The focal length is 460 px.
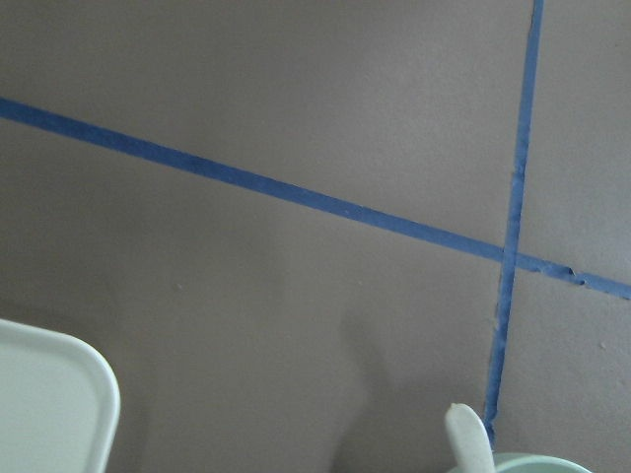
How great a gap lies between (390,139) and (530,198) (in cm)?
10.7

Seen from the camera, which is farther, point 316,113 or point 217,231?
point 316,113

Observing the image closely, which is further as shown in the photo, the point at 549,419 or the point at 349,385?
the point at 549,419

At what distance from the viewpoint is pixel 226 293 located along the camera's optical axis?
25.2 cm

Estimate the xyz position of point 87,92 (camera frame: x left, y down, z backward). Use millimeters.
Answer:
(123, -79, -247)

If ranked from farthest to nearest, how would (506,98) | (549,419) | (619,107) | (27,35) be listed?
1. (619,107)
2. (506,98)
3. (549,419)
4. (27,35)

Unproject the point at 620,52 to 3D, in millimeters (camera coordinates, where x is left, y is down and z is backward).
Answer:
(-236, -145, -353)

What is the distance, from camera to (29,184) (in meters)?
0.234

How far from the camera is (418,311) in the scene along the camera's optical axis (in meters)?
0.280

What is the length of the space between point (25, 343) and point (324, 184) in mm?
176

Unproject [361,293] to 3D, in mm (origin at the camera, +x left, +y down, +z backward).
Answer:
(-27, 32, -272)

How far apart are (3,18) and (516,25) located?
1.060 feet

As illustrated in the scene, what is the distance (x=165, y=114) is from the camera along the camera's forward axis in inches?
10.08

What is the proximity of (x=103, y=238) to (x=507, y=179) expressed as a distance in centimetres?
25.3

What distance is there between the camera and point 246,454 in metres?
0.244

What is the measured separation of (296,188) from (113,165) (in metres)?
0.100

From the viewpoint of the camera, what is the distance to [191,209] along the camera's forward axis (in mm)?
253

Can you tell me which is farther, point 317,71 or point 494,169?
point 494,169

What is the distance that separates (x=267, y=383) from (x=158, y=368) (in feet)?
0.191

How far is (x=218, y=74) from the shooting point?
0.875 feet

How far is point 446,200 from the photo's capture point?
0.294 metres

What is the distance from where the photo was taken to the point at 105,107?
0.248 meters

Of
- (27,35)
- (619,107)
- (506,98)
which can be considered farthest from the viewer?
(619,107)
